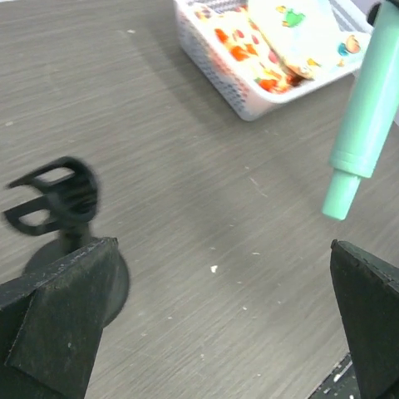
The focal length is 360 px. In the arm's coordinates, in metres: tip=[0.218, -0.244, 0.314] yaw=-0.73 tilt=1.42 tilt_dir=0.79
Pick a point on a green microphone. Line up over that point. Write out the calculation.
Green microphone: at (373, 100)
Going straight down, the gripper lands at: (136, 349)
Error right in the picture ≈ 0.099 m
Error up in the picture ≈ 0.113 m
Picture right, in the arm's axes = (cos(yaw), sin(yaw)) = (cos(-0.73), sin(-0.73)) = (0.745, -0.667)
Picture up, in the arm's axes = (-sin(yaw), cos(yaw)) = (0.667, 0.745)
Move = error right * picture right + error up * picture up = 0.099 * (0.745, -0.667) + 0.113 * (0.667, 0.745) = (0.149, 0.018) m
New position = tip + move = (0.218, -0.244) + (0.149, 0.018) = (0.367, -0.226) m
Length of the move = sqrt(0.149^2 + 0.018^2) = 0.150 m
Lined up to begin with (within 0.02 m)? 0.150 >= 0.02, so no
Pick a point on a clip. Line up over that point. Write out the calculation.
Clip: at (54, 197)
Going straight down, the gripper lands at: (136, 349)
Error right in the picture ≈ -0.079 m
Error up in the picture ≈ 0.043 m
Picture right, in the arm's axes = (cos(yaw), sin(yaw)) = (cos(-0.73), sin(-0.73)) = (0.745, -0.667)
Picture up, in the arm's axes = (-sin(yaw), cos(yaw)) = (0.667, 0.745)
Move = error right * picture right + error up * picture up = -0.079 * (0.745, -0.667) + 0.043 * (0.667, 0.745) = (-0.030, 0.085) m
New position = tip + move = (0.218, -0.244) + (-0.030, 0.085) = (0.188, -0.159) m
Length of the move = sqrt((-0.030)^2 + 0.085^2) = 0.090 m
Lined up to begin with (within 0.02 m)? 0.090 >= 0.02, so no
